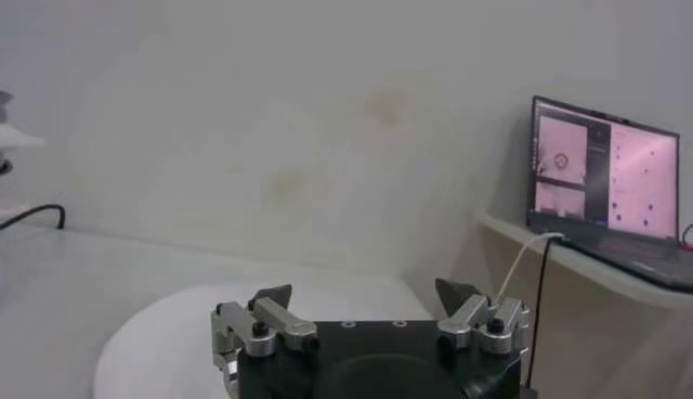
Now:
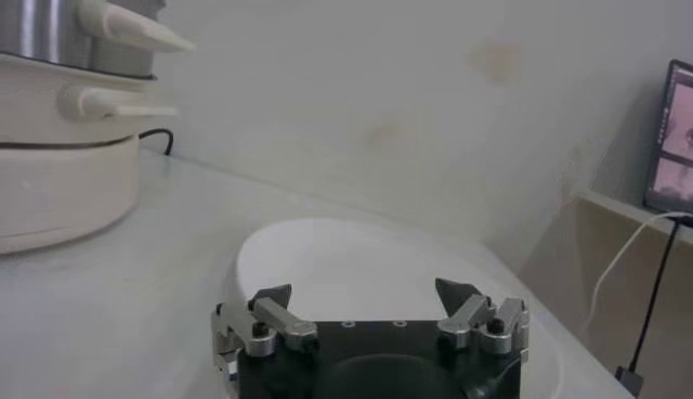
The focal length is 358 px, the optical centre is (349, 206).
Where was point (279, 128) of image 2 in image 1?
[181, 190]
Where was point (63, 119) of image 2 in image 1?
out of view
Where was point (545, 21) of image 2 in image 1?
[423, 70]
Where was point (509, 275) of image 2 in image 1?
[418, 309]
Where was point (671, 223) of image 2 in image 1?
[544, 244]
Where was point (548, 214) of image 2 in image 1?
[455, 241]
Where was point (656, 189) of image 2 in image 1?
[537, 210]
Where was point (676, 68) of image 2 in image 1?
[538, 103]
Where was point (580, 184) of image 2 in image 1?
[479, 211]
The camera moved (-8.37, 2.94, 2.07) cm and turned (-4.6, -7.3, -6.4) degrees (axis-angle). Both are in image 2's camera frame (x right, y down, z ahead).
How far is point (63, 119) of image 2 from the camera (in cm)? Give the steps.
In image 1: out of view, so can't triangulate
Estimated depth ≈ 25.3 cm
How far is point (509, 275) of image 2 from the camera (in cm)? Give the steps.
In image 1: (418, 309)
Lens distortion: small
Without the rotation = (418, 309) rotated by (4.6, 7.3, 6.4) degrees = (454, 291)
Parallax in x = 454 − 509 = -55 px
Pixels from centre = 454 − 349 = 105 px
Depth = (focal length × move right − pixels from centre × move ahead) ÷ parallax = (358 × (-8.37) − 105 × 2.07) ÷ (-55) = (-2996.46 − 217.35) ÷ (-55) = -3213.81 ÷ (-55) = 58.4 cm
